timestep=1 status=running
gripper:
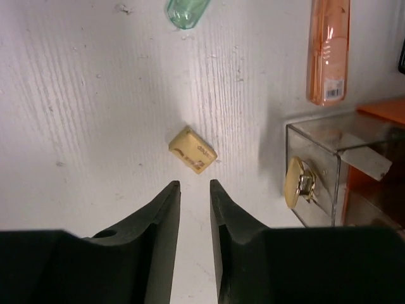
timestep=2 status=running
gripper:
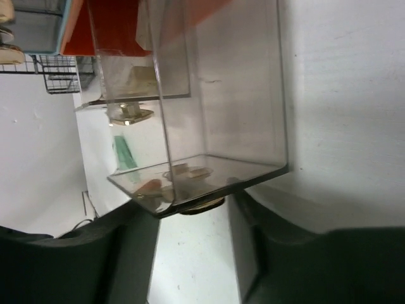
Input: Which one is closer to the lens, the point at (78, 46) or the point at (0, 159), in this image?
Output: point at (78, 46)
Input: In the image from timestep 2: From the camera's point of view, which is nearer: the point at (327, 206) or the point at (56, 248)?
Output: point at (56, 248)
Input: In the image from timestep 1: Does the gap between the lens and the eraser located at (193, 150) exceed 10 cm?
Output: yes
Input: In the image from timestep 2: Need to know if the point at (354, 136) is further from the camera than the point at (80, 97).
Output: no
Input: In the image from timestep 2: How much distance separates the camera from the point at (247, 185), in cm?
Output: 11.4
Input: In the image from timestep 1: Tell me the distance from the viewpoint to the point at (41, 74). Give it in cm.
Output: 16.3
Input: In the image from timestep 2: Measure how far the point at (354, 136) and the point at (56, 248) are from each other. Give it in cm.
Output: 10.0
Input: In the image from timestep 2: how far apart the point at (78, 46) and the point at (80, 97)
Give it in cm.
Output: 48.2
